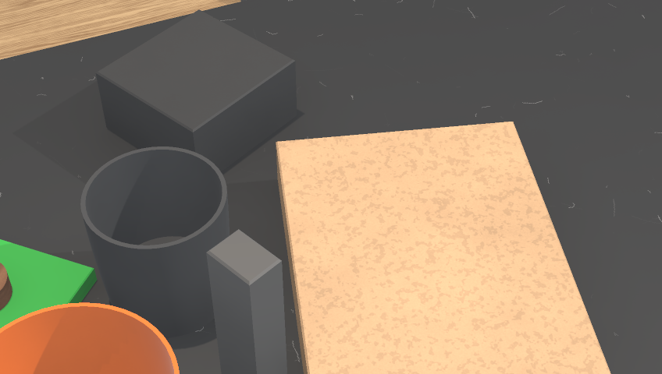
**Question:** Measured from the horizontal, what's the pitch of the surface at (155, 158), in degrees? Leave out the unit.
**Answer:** 89

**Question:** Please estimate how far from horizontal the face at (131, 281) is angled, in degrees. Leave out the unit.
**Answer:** 87

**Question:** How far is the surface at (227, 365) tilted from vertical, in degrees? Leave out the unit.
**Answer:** 0

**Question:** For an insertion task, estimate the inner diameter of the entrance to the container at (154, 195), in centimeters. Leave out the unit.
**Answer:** 5.3

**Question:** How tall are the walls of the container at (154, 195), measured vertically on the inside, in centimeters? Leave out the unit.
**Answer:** 5.0

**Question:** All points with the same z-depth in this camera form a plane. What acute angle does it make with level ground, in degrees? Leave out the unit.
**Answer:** 46

